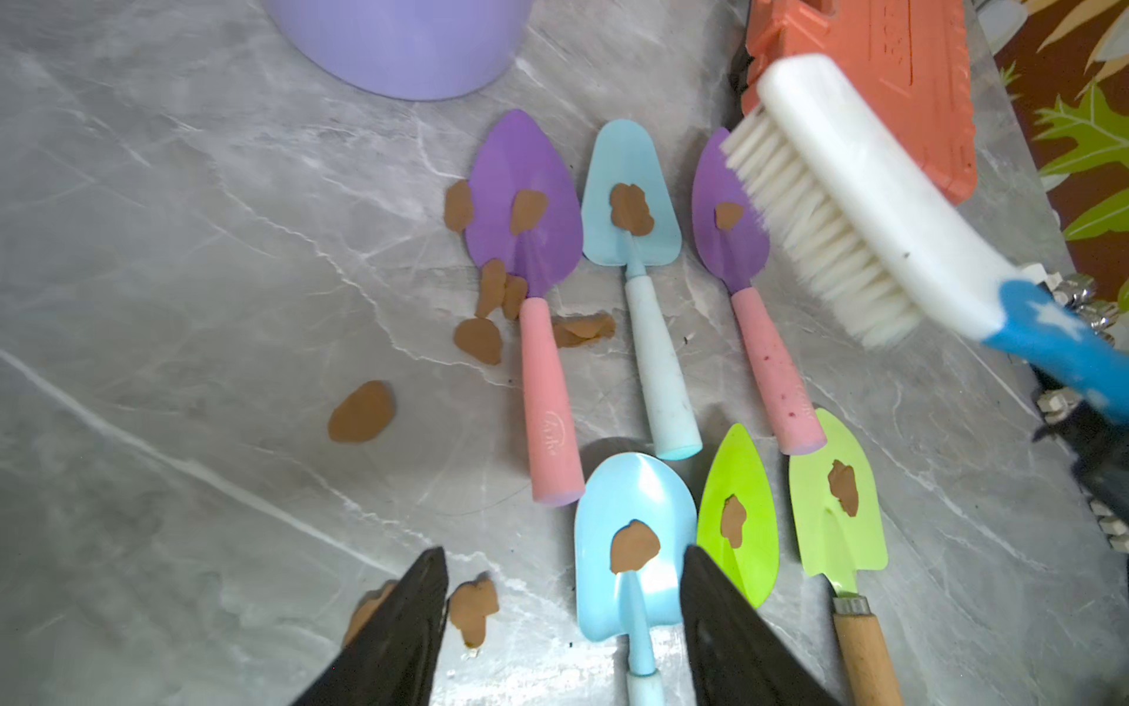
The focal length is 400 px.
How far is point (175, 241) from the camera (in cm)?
19.4
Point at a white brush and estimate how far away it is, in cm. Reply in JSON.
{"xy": [856, 202], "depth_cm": 10.6}
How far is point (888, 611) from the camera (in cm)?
25.7
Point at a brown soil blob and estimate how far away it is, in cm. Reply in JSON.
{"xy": [631, 209], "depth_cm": 26.3}
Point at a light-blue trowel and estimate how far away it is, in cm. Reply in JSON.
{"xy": [610, 489], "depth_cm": 21.3}
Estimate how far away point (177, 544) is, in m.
0.169
